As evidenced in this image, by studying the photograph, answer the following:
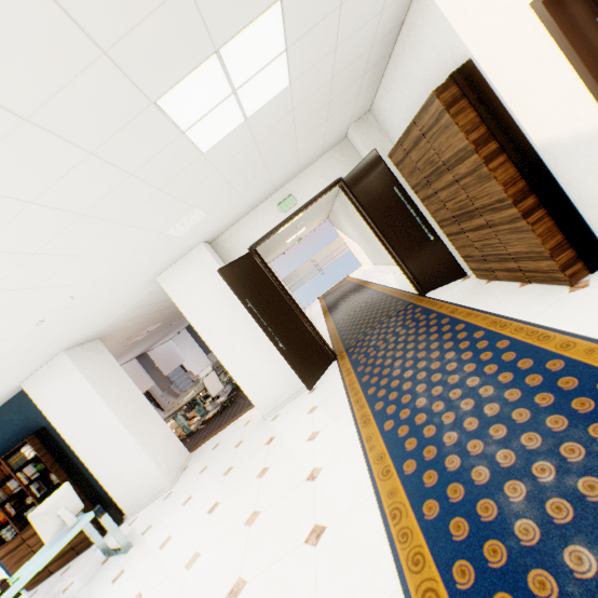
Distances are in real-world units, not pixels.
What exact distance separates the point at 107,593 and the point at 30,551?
11.2 ft

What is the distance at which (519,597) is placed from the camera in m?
1.44

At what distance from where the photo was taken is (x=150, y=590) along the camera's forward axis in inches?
138

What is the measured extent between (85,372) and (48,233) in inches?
167

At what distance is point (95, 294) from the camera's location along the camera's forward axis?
449 cm

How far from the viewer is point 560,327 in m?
2.78

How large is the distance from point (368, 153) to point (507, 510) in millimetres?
4874

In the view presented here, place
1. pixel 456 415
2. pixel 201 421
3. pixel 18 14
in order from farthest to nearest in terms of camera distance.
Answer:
pixel 201 421 > pixel 456 415 > pixel 18 14

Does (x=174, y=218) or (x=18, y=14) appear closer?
(x=18, y=14)

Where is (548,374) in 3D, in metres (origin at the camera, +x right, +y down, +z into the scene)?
(1.74, 0.52, 2.41)

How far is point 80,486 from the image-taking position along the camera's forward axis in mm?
6338

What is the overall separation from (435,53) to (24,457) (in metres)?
8.52

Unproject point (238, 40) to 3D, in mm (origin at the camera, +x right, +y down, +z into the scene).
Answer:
(-379, -1609, 2115)

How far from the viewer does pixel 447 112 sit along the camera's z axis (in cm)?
306

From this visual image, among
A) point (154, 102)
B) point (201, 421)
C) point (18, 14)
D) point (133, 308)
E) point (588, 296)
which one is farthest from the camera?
point (201, 421)

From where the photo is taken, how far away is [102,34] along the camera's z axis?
152cm

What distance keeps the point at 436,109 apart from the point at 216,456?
232 inches

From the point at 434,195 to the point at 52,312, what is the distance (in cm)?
486

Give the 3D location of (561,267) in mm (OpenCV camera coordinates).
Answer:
(2417, -295, 3154)

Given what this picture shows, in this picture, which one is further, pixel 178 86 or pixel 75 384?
pixel 75 384

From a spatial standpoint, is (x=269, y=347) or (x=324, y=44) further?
(x=269, y=347)

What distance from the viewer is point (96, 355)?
257 inches

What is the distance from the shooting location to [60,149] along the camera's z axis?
196cm
